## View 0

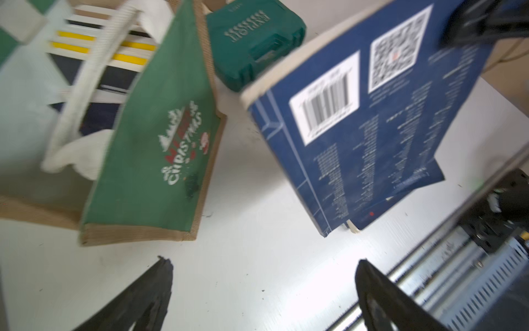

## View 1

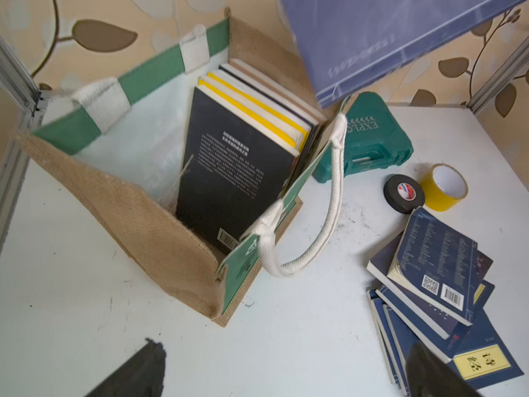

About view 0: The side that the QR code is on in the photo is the right.
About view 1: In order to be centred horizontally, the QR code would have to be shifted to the left.
